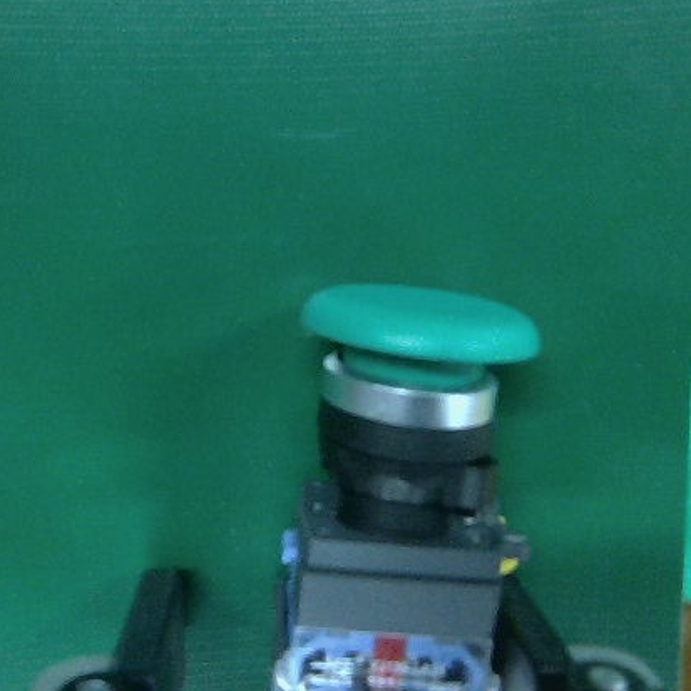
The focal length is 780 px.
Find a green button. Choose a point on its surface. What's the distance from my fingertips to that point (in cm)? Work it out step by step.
Where the fingertips would meet: at (323, 606), depth ≈ 16.0 cm
Green button: at (405, 335), depth ≈ 12.4 cm
Ahead = object depth − fingertip depth = 12.4 − 16.0 = -3.6 cm
Right of the fingertips ≈ 1.0 cm
Down from the fingertips ≈ -5.6 cm
Distance = √(ahead² + right² + down²) = √((-3.6)² + 1.0² + (-5.6)²) = 6.7 cm
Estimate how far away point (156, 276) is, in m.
0.14
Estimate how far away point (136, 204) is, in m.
0.14
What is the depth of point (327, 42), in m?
0.13
